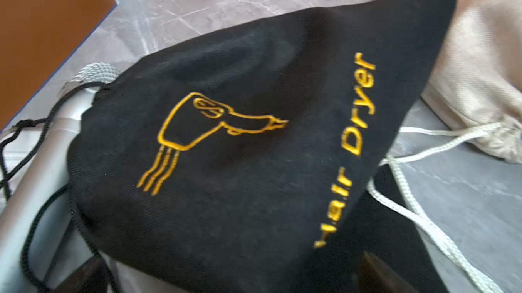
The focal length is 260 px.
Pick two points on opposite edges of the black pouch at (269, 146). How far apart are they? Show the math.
Physical span: about 14.6 cm
Opposite edges: (93, 104), (374, 171)
Span in pixels = sqrt((374 - 93)^2 + (171 - 104)^2) = 289 px
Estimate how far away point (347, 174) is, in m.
0.113
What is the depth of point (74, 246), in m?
0.158
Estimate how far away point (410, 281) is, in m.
0.117
